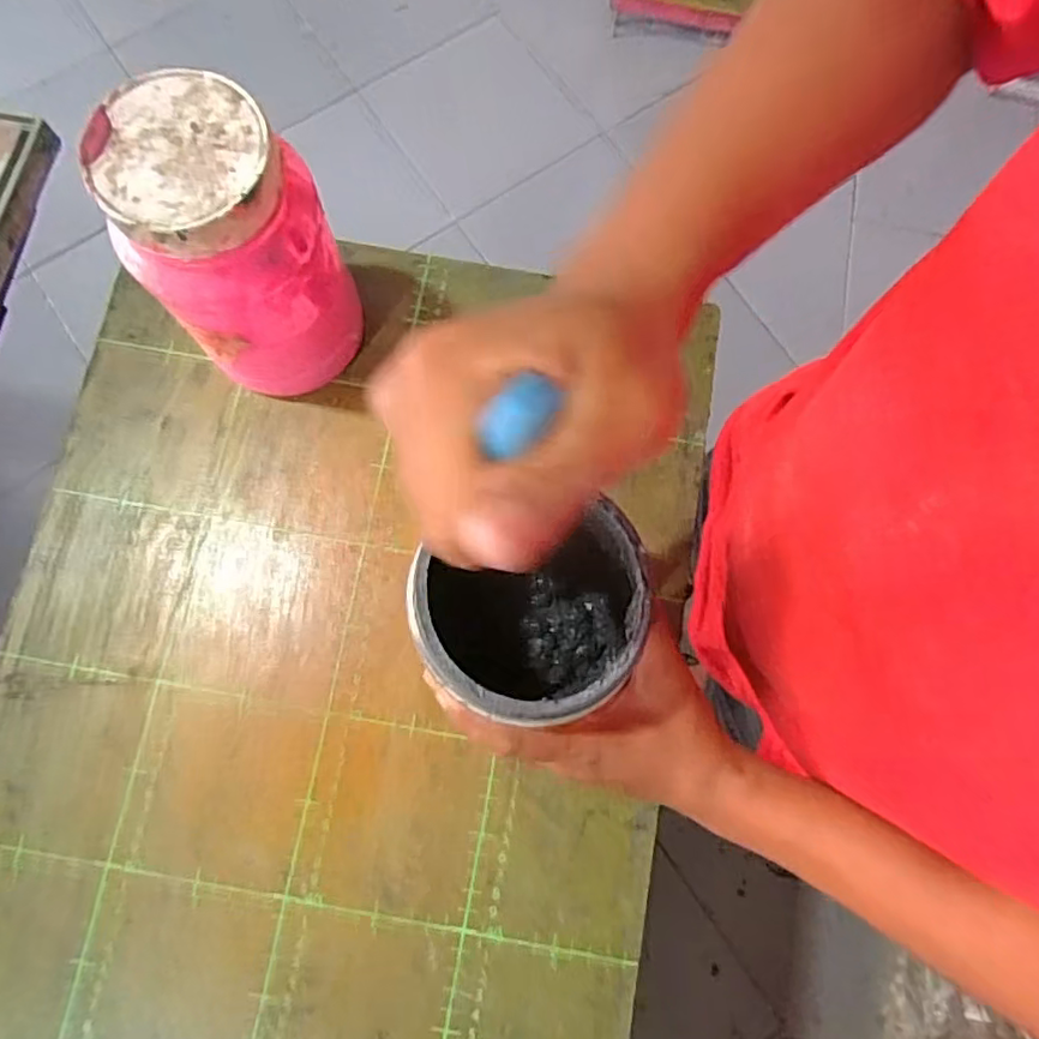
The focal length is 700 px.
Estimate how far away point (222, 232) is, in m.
0.32
